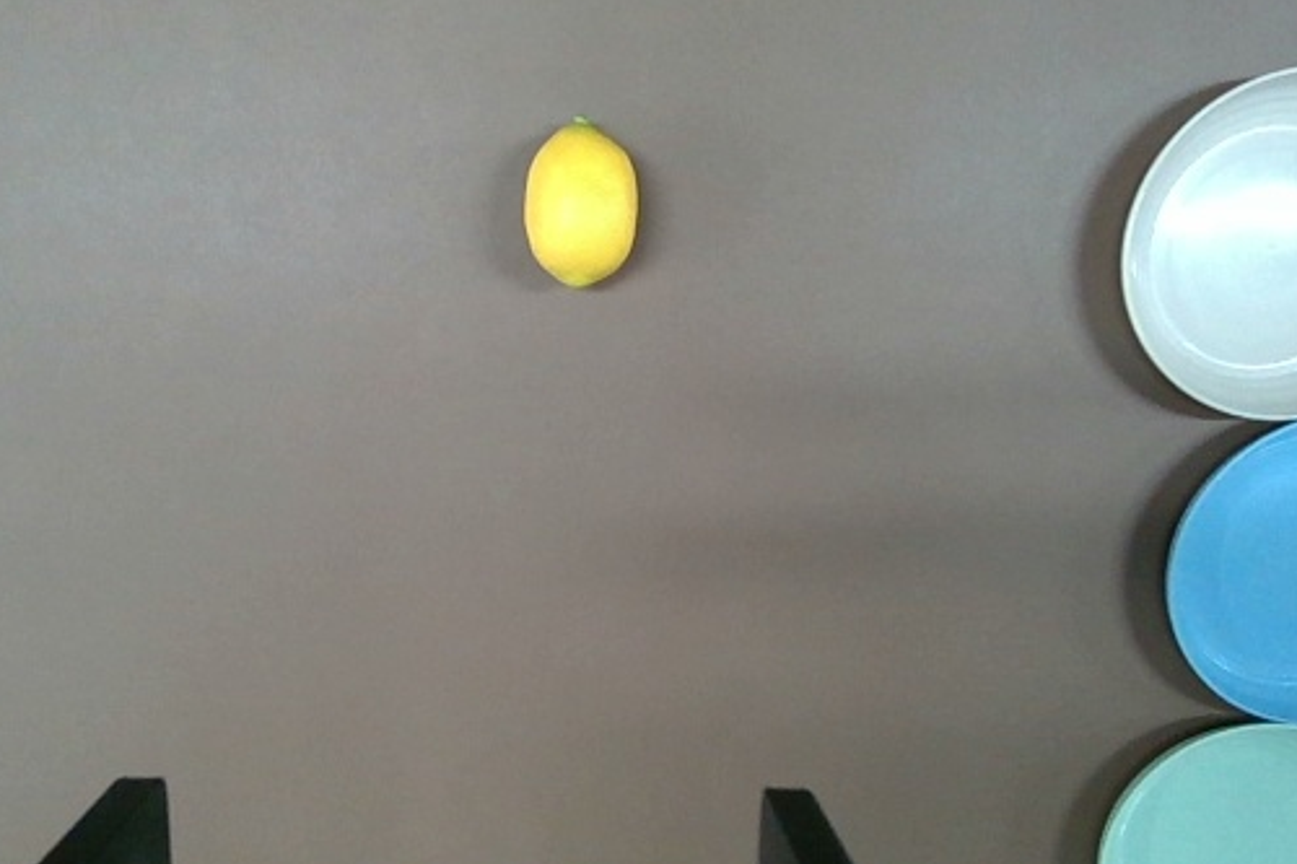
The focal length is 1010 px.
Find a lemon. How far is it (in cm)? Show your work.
Pixel: (582, 175)
Edges: (581, 118), (581, 286)
Size in pixels = 286 - 118 = 168 px
Physical size ≈ 9.2 cm
Distance from the camera = focal length · physical size / size in pixels = 1010 · 9.2 / 168 = 55.3 cm
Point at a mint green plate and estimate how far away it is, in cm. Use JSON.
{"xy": [1228, 841], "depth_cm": 64.4}
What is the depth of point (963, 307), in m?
0.600
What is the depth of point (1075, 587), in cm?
62.9
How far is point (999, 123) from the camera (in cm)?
58.1
